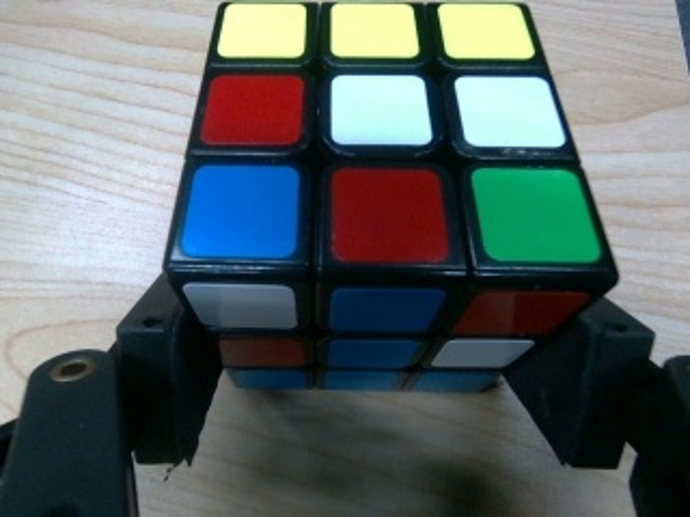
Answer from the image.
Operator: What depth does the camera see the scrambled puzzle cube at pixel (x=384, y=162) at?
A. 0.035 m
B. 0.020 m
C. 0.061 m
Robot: C.
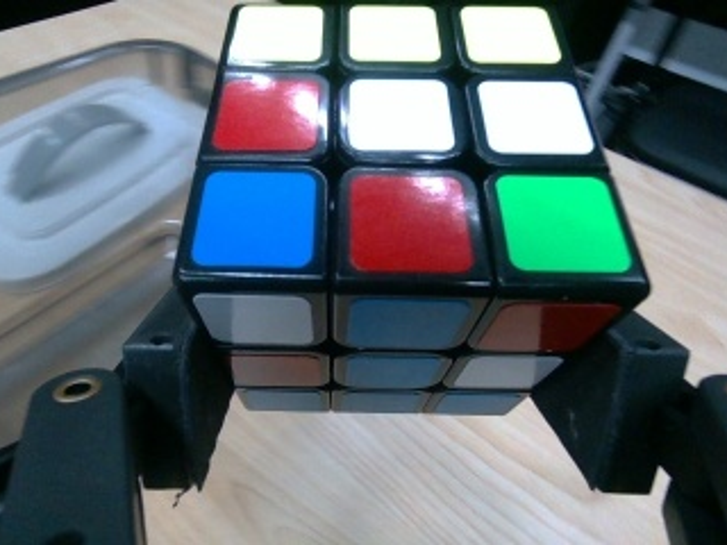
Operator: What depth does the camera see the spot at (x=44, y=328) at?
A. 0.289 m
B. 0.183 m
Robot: A.
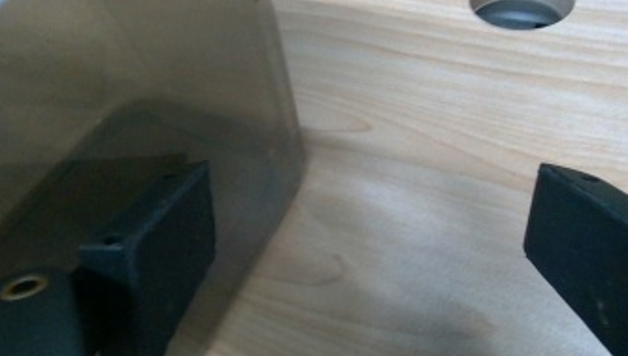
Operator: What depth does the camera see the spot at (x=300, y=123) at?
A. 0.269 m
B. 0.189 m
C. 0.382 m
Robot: B.
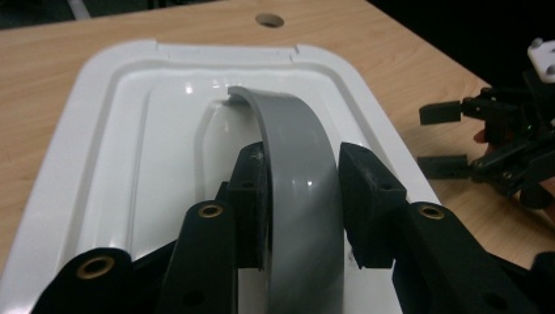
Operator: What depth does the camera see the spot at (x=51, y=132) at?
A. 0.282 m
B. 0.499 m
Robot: A.
